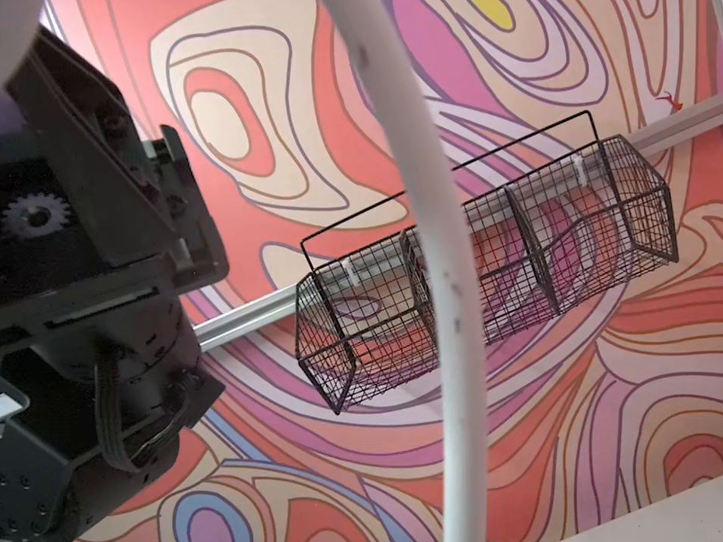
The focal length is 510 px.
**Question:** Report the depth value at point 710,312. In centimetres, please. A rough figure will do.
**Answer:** Point 710,312 sits about 56 centimetres away.

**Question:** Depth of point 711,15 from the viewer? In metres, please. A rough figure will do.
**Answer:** Depth: 0.53 metres.

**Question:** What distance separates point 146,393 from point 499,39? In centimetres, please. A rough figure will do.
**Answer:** 51 centimetres or so.

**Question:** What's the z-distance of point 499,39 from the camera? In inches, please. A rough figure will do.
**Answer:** About 23 inches from the camera.

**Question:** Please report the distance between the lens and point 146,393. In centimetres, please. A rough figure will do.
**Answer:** I'd estimate 26 centimetres.

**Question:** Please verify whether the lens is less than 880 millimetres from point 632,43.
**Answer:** yep

